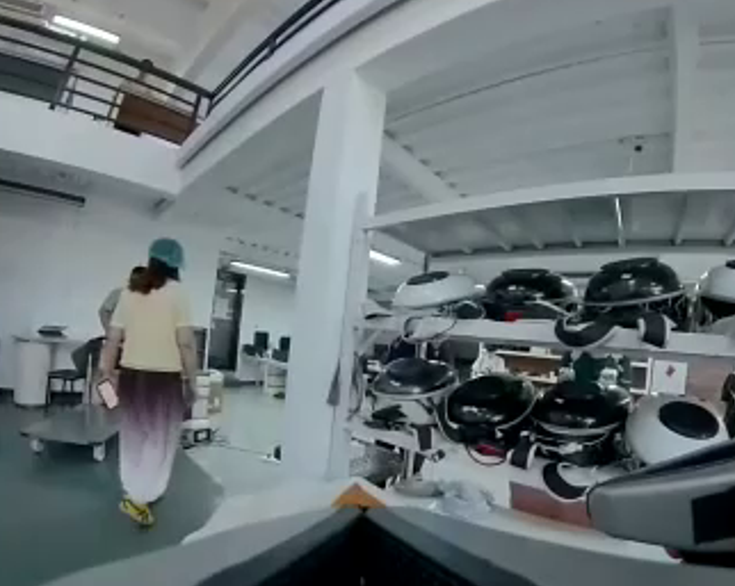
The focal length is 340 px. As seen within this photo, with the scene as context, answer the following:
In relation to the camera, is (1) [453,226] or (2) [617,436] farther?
(1) [453,226]

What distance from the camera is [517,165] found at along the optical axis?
2.61 metres

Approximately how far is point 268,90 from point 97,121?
1799 mm

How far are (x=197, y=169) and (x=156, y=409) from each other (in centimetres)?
213.7

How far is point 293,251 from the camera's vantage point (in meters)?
4.75

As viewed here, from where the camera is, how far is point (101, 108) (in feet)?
8.81

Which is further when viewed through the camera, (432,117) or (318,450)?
(432,117)

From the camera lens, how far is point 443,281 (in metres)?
1.29

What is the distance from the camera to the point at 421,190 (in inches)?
110.40

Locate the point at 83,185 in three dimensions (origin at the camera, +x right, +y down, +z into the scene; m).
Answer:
(-3.044, -1.264, 3.073)

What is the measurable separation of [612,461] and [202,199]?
395.6 centimetres

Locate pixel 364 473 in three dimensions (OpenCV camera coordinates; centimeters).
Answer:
(-1.3, 92.2, 161.2)

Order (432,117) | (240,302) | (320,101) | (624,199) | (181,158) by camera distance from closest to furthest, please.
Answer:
(624,199) < (320,101) < (432,117) < (181,158) < (240,302)

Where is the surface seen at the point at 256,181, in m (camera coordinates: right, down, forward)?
(-1.086, -1.132, 3.314)

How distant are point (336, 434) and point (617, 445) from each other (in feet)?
3.40

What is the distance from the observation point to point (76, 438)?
2045 mm

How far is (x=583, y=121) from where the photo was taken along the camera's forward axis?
1.95m

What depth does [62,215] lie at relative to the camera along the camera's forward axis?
294.1cm

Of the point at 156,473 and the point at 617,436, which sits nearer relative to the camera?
the point at 617,436

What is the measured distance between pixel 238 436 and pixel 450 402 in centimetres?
309.0

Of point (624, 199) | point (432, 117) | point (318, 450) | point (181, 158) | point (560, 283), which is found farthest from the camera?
point (181, 158)

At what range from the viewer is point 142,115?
9.406 ft

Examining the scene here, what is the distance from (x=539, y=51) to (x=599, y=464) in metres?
1.86
